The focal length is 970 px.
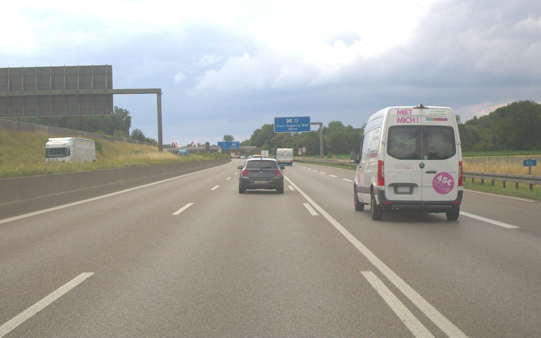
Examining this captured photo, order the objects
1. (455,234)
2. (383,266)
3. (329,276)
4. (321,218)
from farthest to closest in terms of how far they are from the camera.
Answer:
1. (321,218)
2. (455,234)
3. (383,266)
4. (329,276)

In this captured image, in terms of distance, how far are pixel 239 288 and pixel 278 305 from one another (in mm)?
1329

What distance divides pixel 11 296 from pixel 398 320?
4168mm

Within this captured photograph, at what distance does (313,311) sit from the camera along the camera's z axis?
938 centimetres

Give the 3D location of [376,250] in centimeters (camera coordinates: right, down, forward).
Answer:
(168, 129, 1526)

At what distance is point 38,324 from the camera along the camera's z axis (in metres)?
8.65

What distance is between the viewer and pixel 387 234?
18.6m

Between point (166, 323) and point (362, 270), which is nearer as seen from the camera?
point (166, 323)

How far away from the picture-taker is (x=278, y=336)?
322 inches

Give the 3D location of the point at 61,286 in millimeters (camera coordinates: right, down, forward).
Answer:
(-2402, 1344, 11116)

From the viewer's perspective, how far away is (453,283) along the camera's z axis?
11326 mm

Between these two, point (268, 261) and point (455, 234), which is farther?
point (455, 234)

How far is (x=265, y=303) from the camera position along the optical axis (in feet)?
32.8

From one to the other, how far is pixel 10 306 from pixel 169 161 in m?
56.2

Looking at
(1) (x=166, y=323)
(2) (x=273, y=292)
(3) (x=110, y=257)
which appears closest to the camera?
(1) (x=166, y=323)

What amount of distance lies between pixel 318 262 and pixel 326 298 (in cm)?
345

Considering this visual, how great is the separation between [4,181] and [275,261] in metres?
12.3

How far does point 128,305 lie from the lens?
9719 millimetres

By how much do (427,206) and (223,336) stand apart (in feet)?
42.7

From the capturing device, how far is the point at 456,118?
20.7 metres

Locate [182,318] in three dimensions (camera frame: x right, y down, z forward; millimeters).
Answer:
(-820, 1376, 8982)

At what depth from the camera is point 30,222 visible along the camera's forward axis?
69.8 ft

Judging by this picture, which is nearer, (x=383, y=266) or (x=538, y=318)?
(x=538, y=318)
